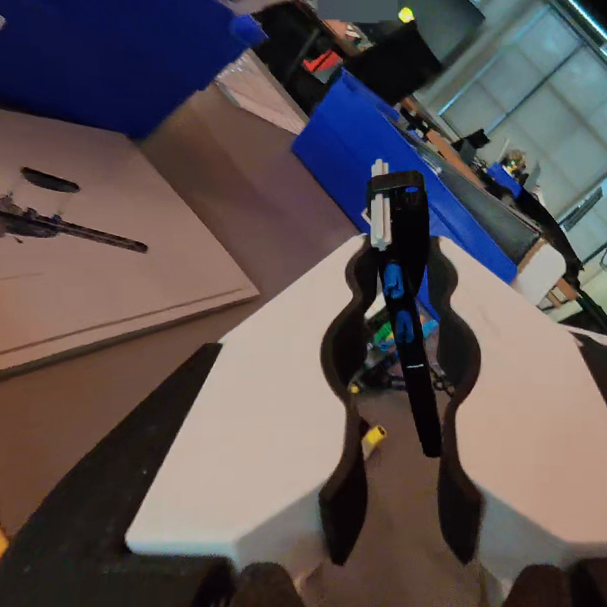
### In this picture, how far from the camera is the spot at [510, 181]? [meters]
Maybe 2.408 meters.

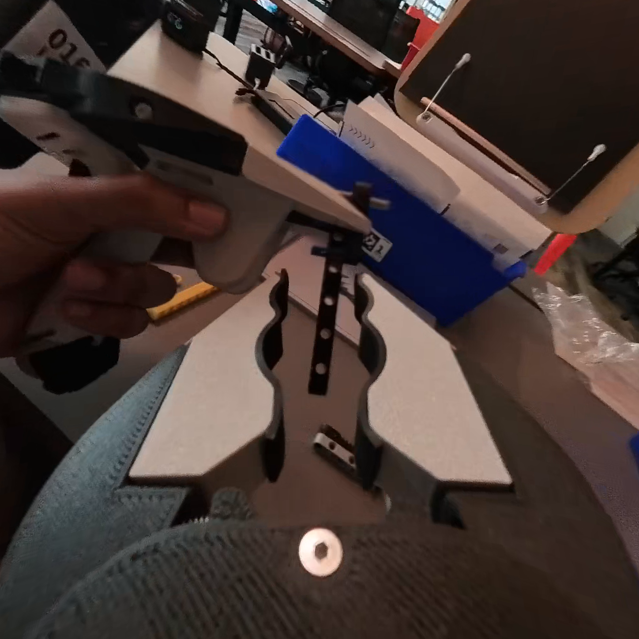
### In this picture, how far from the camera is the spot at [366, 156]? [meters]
Maybe 0.365 meters.

